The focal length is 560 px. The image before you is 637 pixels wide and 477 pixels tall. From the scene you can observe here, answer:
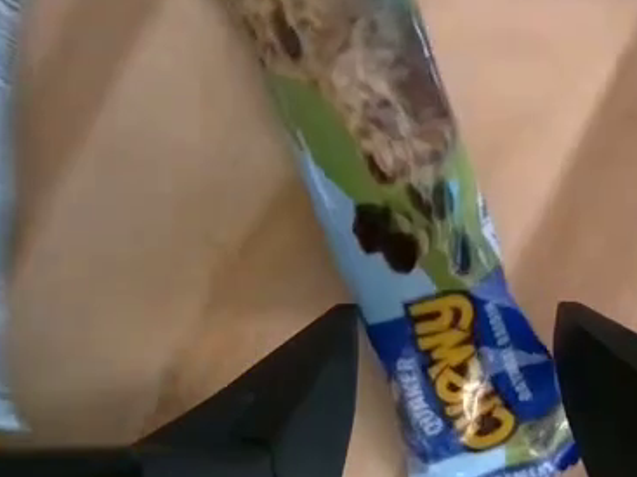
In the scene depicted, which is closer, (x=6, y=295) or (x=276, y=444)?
(x=276, y=444)

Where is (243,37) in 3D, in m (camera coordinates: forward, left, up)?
(0.119, 0.015, 0.042)

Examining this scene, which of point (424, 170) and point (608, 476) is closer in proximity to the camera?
point (608, 476)

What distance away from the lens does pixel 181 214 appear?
0.122 m

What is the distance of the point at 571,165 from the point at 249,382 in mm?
90

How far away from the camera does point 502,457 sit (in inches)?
4.41

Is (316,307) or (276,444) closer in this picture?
(276,444)

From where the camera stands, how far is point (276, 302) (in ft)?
0.405

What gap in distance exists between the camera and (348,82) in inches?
4.22

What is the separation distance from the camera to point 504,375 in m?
0.111

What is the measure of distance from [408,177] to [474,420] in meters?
0.051

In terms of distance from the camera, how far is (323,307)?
12.4 cm

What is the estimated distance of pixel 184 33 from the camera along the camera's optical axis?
0.119 metres

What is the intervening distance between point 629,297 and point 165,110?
0.113 metres

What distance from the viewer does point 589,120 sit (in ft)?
0.404

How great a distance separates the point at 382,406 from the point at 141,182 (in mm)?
70

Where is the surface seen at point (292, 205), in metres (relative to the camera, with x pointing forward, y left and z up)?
(0.122, 0.005, 0.007)

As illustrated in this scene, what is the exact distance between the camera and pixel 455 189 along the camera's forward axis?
0.355 ft

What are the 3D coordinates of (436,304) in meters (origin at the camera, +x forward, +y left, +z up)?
(0.110, -0.024, -0.013)

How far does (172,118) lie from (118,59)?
0.015 m
